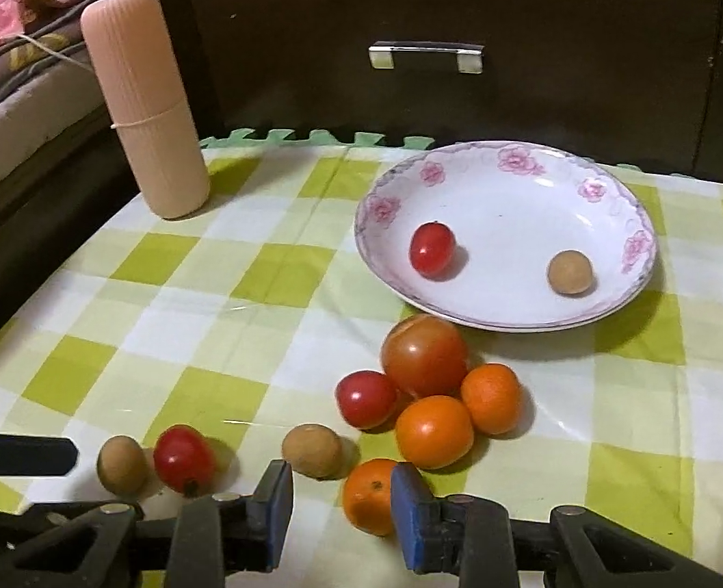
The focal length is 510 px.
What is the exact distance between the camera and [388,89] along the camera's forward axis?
424mm

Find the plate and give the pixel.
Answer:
[507,319]

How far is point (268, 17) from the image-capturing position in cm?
41.1

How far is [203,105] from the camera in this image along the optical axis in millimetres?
506

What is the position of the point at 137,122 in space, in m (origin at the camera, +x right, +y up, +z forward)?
(-0.161, 0.130, 0.334)

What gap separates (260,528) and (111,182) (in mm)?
464

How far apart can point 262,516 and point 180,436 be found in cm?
14.3

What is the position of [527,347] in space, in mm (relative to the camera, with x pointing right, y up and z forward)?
(90, -28, 267)

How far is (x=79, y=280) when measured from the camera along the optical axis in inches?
14.16

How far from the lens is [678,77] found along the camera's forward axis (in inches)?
12.24

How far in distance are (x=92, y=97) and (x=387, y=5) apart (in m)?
0.28

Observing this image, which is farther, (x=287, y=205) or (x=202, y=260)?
(x=287, y=205)

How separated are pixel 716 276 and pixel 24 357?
482 mm

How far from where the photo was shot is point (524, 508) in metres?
0.20

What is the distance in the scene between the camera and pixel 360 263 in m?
0.34

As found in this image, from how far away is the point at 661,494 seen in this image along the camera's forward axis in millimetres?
194

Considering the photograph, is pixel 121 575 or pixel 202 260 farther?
pixel 202 260

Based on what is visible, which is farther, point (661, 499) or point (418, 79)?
point (418, 79)
